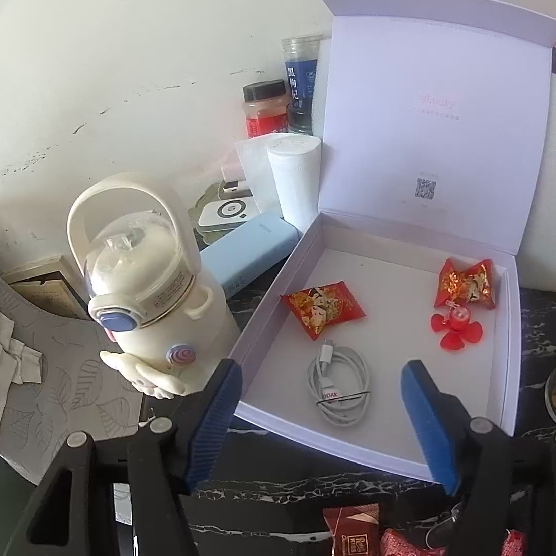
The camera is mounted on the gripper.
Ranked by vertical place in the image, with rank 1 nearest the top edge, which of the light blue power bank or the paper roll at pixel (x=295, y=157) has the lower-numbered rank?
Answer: the paper roll
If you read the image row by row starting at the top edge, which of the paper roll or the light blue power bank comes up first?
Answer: the paper roll
